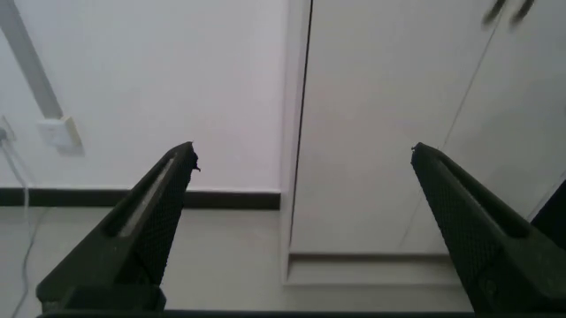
Operator: The spot at pixel <298, 97> or the spot at pixel <24, 197>, which one's closer? Answer in JSON.
Robot: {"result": "spot at pixel <298, 97>"}
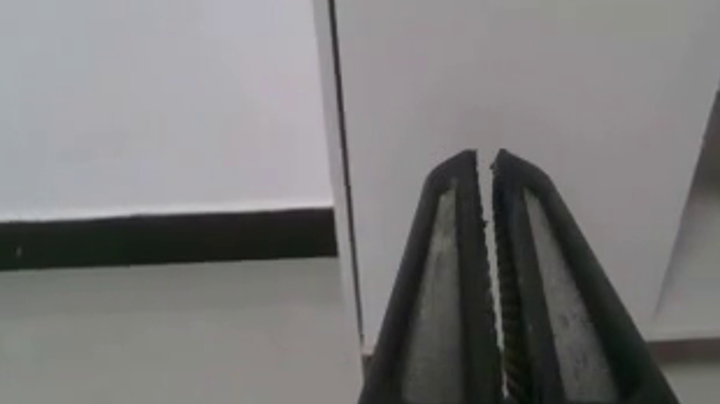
Operator: The spot at pixel <214, 138> or the spot at pixel <679, 203>, which one's closer? Answer in JSON.
Robot: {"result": "spot at pixel <679, 203>"}
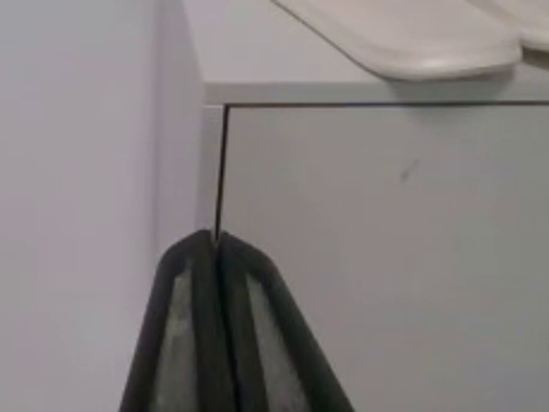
Operator: The spot at pixel <137, 188> or the spot at pixel <353, 192>, which one's closer? Answer in JSON.
Robot: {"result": "spot at pixel <353, 192>"}
